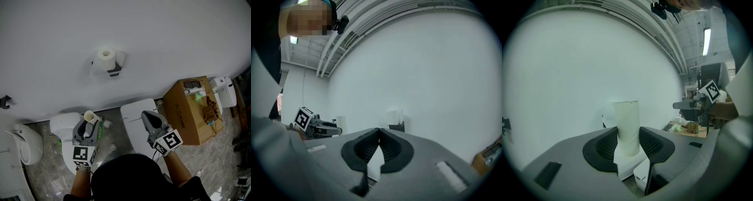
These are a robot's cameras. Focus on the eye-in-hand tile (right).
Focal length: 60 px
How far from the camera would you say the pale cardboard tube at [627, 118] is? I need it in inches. 3.6
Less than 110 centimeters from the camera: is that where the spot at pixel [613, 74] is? yes
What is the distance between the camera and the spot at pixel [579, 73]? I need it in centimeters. 32.0
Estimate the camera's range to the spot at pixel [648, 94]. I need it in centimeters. 72.2
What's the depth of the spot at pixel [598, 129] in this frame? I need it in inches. 15.0
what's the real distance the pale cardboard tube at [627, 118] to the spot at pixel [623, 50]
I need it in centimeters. 73.2
